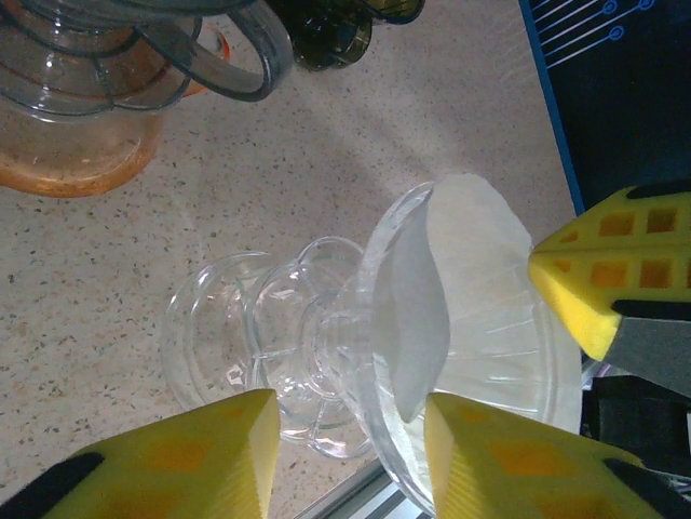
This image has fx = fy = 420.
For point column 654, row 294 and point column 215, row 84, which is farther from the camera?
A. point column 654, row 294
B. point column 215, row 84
B
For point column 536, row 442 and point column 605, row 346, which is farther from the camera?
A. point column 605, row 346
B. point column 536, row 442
A
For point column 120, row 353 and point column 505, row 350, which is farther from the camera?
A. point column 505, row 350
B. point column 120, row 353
B
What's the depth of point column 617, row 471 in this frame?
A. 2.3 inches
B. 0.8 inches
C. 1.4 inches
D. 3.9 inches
A
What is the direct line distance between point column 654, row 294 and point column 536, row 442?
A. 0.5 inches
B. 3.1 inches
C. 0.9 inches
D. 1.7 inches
B
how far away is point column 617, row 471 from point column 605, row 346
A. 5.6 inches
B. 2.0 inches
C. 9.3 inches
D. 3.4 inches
D
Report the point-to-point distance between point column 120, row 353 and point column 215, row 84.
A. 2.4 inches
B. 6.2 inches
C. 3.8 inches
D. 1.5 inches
B
